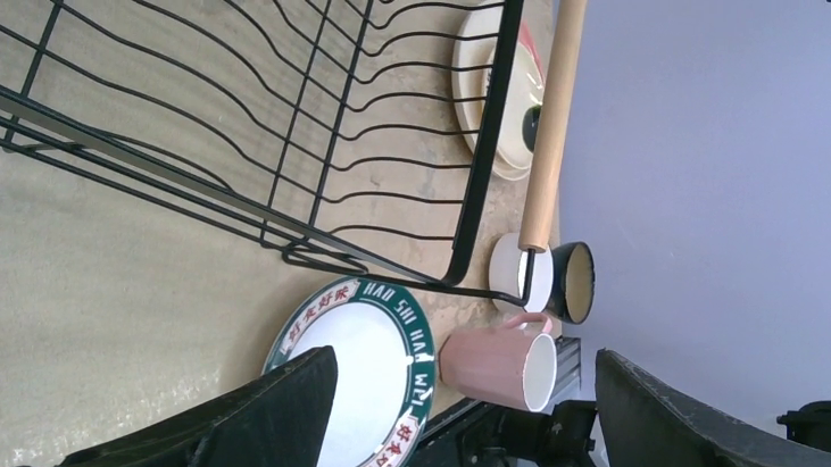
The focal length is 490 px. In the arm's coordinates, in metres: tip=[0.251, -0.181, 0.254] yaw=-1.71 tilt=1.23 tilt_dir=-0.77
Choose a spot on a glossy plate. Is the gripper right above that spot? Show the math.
Glossy plate: at (363, 317)
Going straight down, the gripper lands at: (105, 320)
Offset right in the image ≈ 0.192 m
Offset up in the image ≈ -0.008 m
Image right, in the arm's axes = (cos(yaw), sin(yaw)) = (cos(-1.71), sin(-1.71)) = (-0.139, -0.990)
Image up, in the arm's axes = (-sin(yaw), cos(yaw)) = (0.990, -0.139)
Move = offset right × image right + offset up × image up = 0.192 × (-0.139, -0.990) + (-0.008) × (0.990, -0.139) = (-0.035, -0.189) m
Goal = tip + move = (0.251, -0.181) + (-0.035, -0.189) = (0.216, -0.370) m
Length of the move = √((-0.035)² + (-0.189)²) = 0.192 m
Lined up (within 0.02 m)? 0.192 ≥ 0.02, so no
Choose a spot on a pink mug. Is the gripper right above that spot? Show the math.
Pink mug: at (497, 360)
Going straight down, the gripper lands at: (105, 320)
Offset right in the image ≈ 0.311 m
Offset up in the image ≈ -0.055 m
Image right, in the arm's axes = (cos(yaw), sin(yaw)) = (cos(-1.71), sin(-1.71)) = (-0.139, -0.990)
Image up, in the arm's axes = (-sin(yaw), cos(yaw)) = (0.990, -0.139)
Move = offset right × image right + offset up × image up = 0.311 × (-0.139, -0.990) + (-0.055) × (0.990, -0.139) = (-0.098, -0.300) m
Goal = tip + move = (0.251, -0.181) + (-0.098, -0.300) = (0.153, -0.481) m
Length of the move = √((-0.098)² + (-0.300)²) = 0.316 m
Lined up (within 0.02 m)? 0.316 ≥ 0.02, so no
